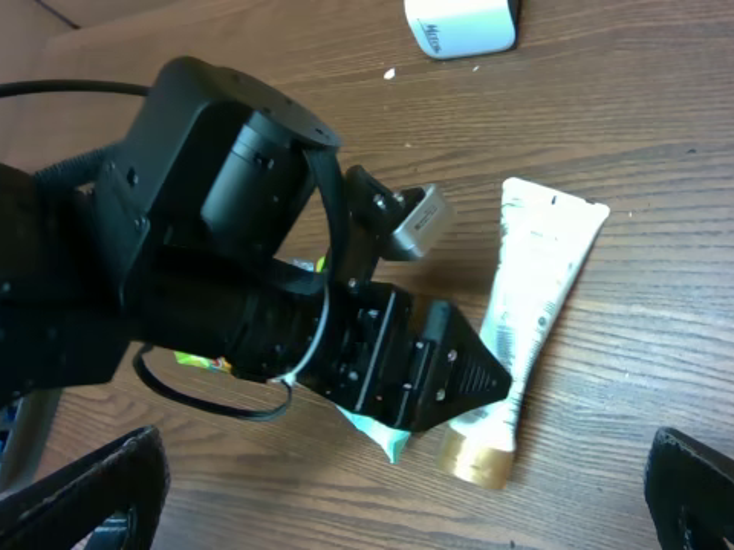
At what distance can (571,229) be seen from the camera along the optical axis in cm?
33.5

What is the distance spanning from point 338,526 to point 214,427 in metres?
0.164

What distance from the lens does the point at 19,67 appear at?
2.931ft

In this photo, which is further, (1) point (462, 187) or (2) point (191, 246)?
(1) point (462, 187)

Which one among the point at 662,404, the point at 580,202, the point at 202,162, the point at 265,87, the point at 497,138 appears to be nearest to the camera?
the point at 202,162

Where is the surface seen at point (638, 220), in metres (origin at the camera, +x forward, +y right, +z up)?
(0.335, 0.191, 0.038)

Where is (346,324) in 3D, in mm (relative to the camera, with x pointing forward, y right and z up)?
(260, -10, -26)

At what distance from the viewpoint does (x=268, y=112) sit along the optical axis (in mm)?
188

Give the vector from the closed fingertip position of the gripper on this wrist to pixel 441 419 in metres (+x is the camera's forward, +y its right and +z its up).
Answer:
(0.164, 0.032, -0.042)

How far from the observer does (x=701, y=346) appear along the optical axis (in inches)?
11.72

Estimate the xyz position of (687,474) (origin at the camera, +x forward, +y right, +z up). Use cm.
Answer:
(7.8, 5.3, -3.3)

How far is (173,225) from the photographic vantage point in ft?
0.622

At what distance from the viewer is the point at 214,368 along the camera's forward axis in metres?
0.503

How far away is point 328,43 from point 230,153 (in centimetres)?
41.5

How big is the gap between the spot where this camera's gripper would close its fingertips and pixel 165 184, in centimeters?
13.1

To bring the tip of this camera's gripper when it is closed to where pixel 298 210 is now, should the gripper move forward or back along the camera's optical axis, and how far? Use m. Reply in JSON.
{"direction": "forward", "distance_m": 0.114}

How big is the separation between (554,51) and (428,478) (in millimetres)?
359

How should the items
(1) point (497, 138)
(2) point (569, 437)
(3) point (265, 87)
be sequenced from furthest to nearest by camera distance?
(1) point (497, 138) → (2) point (569, 437) → (3) point (265, 87)

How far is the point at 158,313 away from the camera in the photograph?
20.9cm

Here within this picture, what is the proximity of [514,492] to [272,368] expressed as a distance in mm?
203

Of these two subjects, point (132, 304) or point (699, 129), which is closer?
point (132, 304)

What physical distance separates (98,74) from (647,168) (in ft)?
2.620

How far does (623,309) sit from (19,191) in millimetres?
339

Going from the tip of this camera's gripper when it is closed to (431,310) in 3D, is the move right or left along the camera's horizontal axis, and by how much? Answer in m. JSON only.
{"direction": "right", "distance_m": 0.027}

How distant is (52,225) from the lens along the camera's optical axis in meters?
0.204

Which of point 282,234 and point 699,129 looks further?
point 699,129

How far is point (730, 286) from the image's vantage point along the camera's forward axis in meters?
0.297
